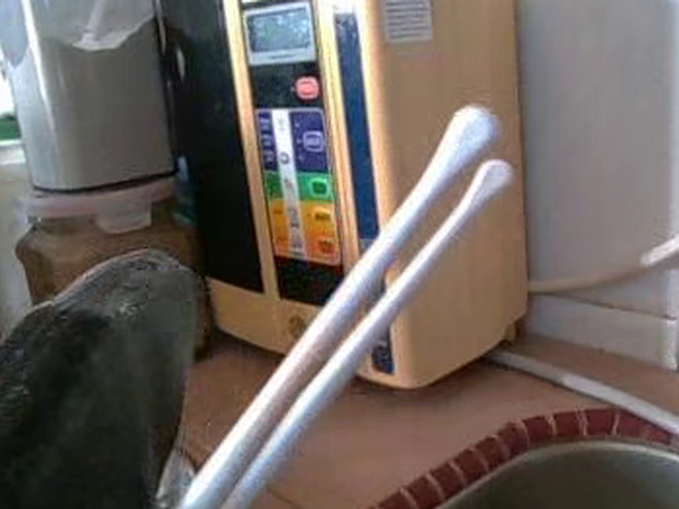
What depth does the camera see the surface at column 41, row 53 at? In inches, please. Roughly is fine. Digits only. 23
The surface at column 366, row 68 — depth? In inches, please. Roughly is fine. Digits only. 18
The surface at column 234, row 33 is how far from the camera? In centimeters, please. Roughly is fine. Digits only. 53
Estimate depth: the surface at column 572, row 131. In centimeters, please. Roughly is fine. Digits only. 55
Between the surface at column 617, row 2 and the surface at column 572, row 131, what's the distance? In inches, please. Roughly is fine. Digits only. 4
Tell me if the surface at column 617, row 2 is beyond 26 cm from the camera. Yes.
